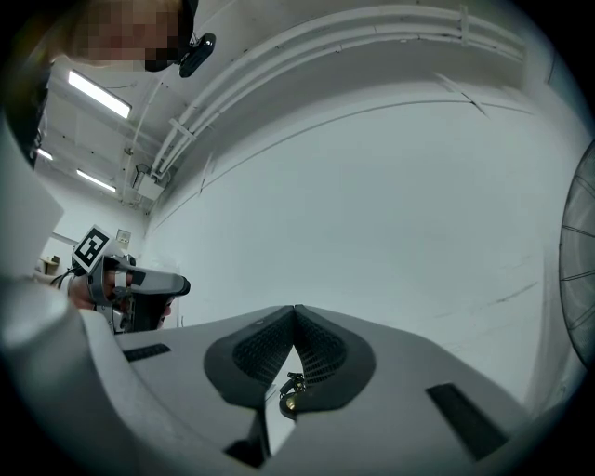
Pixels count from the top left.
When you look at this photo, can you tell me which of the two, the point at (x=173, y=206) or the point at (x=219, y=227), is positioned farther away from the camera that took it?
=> The point at (x=173, y=206)
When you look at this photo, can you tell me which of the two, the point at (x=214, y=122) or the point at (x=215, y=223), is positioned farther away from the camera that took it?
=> The point at (x=214, y=122)
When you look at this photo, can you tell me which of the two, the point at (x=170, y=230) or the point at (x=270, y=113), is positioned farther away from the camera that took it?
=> The point at (x=170, y=230)
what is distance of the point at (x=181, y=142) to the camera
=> Around 144 cm
